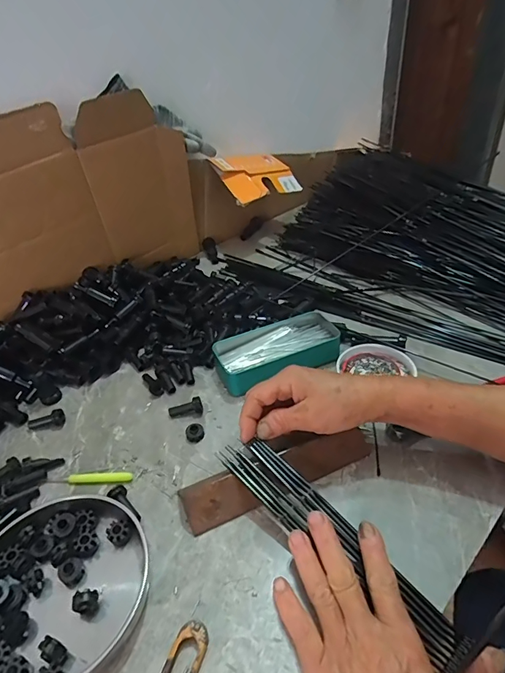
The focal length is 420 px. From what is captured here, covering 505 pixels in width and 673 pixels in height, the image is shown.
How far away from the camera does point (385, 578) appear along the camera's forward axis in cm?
29.8

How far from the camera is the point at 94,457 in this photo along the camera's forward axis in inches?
17.22

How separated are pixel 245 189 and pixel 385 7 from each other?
69.5 cm

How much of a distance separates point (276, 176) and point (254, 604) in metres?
0.702

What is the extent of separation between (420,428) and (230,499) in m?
0.183

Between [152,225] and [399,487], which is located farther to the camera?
[152,225]

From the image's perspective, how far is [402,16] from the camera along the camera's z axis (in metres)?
1.073

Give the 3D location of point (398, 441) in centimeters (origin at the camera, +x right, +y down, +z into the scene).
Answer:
(14.9, 10.7, 42.6)

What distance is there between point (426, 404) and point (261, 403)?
0.146 m

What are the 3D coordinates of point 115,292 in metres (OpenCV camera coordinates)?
(-0.203, -0.065, 0.619)

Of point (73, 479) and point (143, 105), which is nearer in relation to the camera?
point (73, 479)

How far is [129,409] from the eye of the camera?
0.492m

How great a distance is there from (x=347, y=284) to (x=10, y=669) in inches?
23.19

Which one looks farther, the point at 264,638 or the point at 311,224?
the point at 311,224

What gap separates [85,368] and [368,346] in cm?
36.1

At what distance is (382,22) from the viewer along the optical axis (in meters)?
1.029

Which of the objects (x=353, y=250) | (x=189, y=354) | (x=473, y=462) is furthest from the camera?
(x=353, y=250)

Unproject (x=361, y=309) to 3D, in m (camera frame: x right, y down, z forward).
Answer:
(0.159, -0.039, 0.610)

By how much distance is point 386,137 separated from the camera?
116.1 cm

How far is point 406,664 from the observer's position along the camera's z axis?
255mm

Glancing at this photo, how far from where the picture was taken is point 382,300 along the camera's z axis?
2.061 ft

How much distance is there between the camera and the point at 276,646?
295mm

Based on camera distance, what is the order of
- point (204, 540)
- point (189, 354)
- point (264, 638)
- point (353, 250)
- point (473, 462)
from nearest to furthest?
point (264, 638) < point (204, 540) < point (473, 462) < point (189, 354) < point (353, 250)
